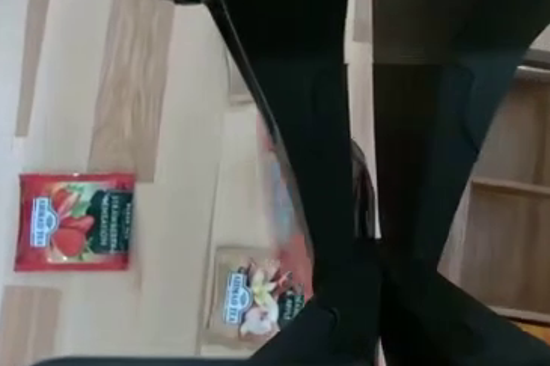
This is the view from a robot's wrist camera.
Q: check: width of the red strawberry sachet at [76, 205] < 1.3 inches? (Y/N)
A: N.
Q: What's the camera depth reading for the red strawberry sachet at [76, 205]? [inches]
A: About 13 inches.
